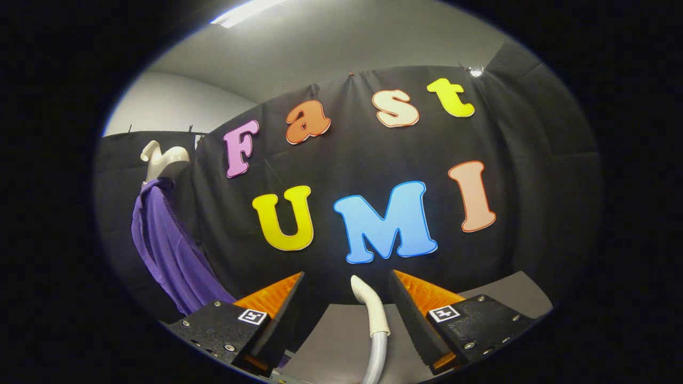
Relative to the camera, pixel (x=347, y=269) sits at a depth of 65 cm.
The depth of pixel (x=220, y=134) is 83 cm.
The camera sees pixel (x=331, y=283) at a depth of 66 cm.
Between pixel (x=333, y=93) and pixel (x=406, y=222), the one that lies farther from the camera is pixel (x=333, y=93).
